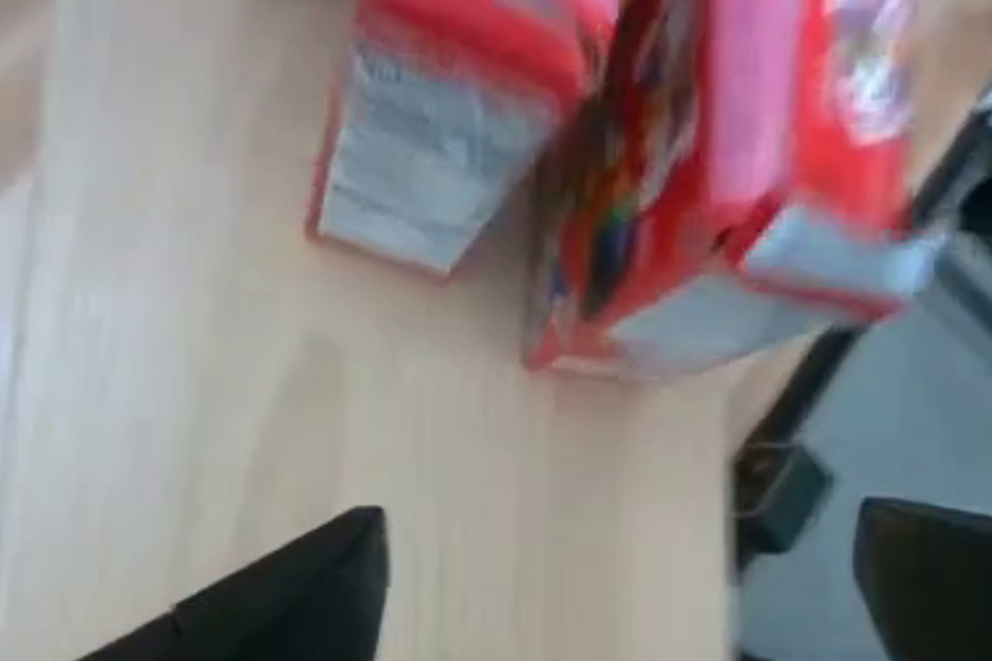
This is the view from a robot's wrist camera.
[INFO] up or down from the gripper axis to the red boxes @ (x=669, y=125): Up.
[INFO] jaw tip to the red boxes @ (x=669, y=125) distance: 8.9 cm.
